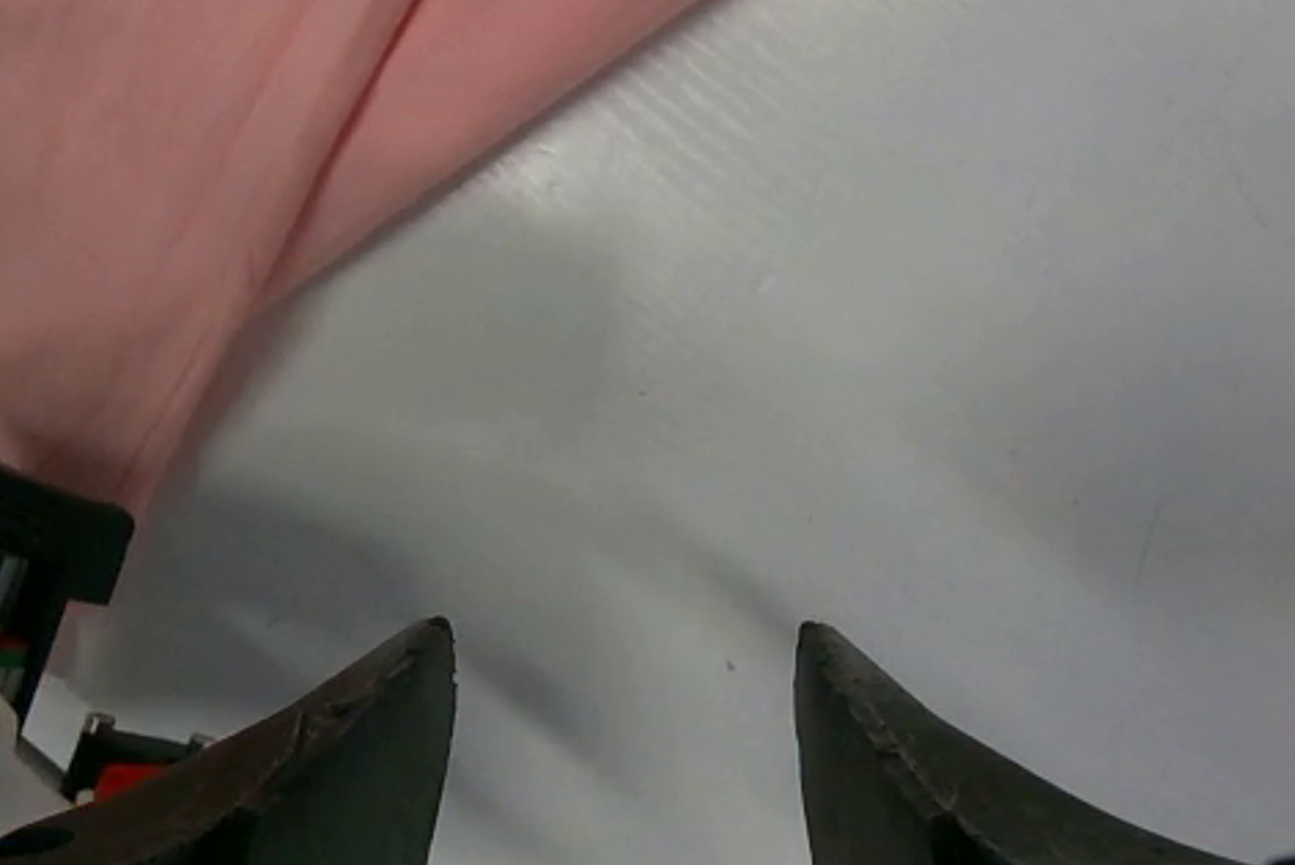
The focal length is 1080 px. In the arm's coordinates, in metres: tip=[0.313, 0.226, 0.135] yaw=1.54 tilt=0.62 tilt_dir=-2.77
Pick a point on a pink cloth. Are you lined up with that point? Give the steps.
Pink cloth: at (91, 102)
Where the gripper would land, going straight down: (777, 435)
Error right in the picture ≈ -0.185 m
Error up in the picture ≈ 0.078 m
Picture right, in the arm's axes = (cos(yaw), sin(yaw)) = (cos(1.54), sin(1.54)) = (0.031, 1.000)
Picture up, in the arm's axes = (-sin(yaw), cos(yaw)) = (-1.000, 0.031)
Move = error right * picture right + error up * picture up = -0.185 * (0.031, 1.000) + 0.078 * (-1.000, 0.031) = (-0.084, -0.183) m
New position = tip + move = (0.313, 0.226) + (-0.084, -0.183) = (0.229, 0.043) m
Distance to move = sqrt((-0.084)^2 + (-0.183)^2) = 0.201 m
Lined up (within 0.02 m)? 0.201 >= 0.02, so no
